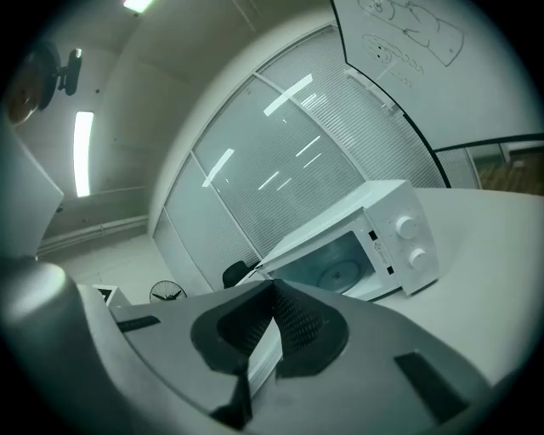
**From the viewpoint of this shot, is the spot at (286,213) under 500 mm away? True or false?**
false

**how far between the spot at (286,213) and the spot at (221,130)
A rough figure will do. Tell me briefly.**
Around 1096 mm, point to point.

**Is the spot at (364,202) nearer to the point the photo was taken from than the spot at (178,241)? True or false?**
true

